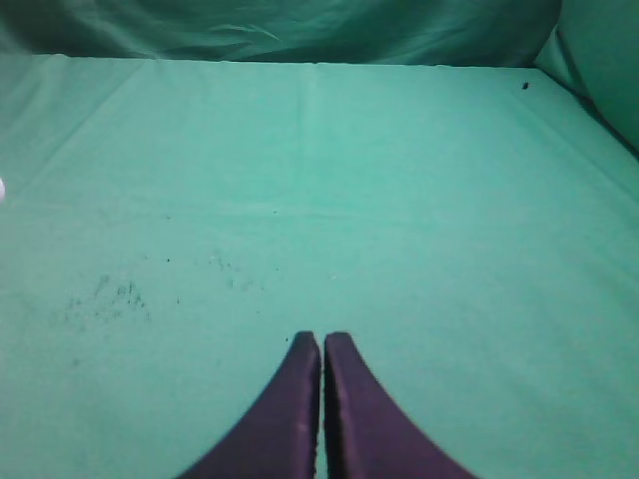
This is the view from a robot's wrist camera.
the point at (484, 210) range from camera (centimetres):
39.2
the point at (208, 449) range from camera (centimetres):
24.0
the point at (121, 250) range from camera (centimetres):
35.9
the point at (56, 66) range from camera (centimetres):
65.8
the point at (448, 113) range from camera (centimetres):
52.9
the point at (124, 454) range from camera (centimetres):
23.9
